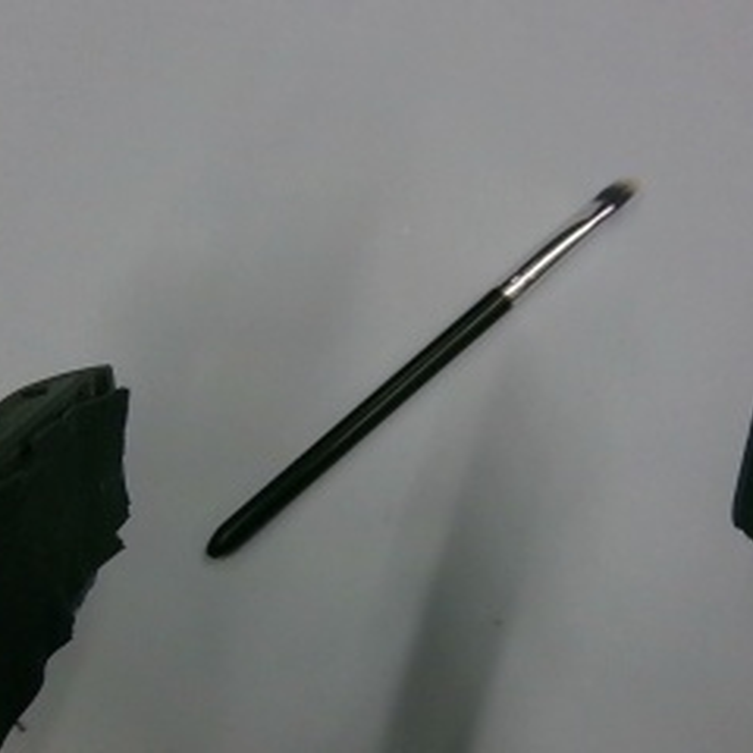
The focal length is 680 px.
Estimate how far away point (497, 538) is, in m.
0.172
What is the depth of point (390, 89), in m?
0.218
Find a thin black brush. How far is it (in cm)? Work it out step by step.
Position in the image: (415, 365)
Opposite edges: (209, 555), (630, 183)
Size in pixels = √((630 - 209)² + (555 - 183)²) = 562 px
Physical size ≈ 15.8 cm
Distance = focal length × physical size / size in pixels = 680 × 15.8 / 562 = 19.1 cm
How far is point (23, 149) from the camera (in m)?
0.223
